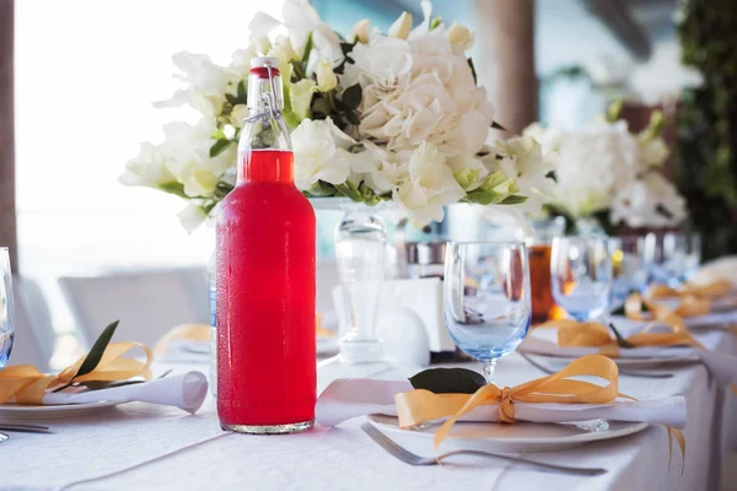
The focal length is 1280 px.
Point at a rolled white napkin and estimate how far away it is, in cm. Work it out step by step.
Location: (385, 393)
Edges: (318, 400), (683, 415)
Size in the image = √((683 - 318)² + (415 - 400)²) = 365 px
Real size ≈ 33.0 cm
Depth = focal length × real size / size in the image = 1280 × 33.0 / 365 = 115.7 cm
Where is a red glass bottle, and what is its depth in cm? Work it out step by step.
Location: (264, 278)
Edges: (264, 57), (268, 432)
Size in the image = √((268 - 264)² + (432 - 57)²) = 375 px
Real size ≈ 33.8 cm
Depth = focal length × real size / size in the image = 1280 × 33.8 / 375 = 115.4 cm
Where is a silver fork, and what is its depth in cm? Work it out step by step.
Location: (437, 459)
Edges: (361, 427), (604, 471)
Size in the image = √((604 - 361)² + (471 - 427)²) = 247 px
Real size ≈ 21.0 cm
Depth = focal length × real size / size in the image = 1280 × 21.0 / 247 = 108.8 cm
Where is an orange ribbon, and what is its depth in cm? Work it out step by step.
Location: (525, 392)
Edges: (397, 411), (679, 431)
Size in the image = √((679 - 397)² + (431 - 411)²) = 283 px
Real size ≈ 25.2 cm
Depth = focal length × real size / size in the image = 1280 × 25.2 / 283 = 114.0 cm
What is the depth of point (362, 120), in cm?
143.0
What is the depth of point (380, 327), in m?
1.615
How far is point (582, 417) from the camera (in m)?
1.109
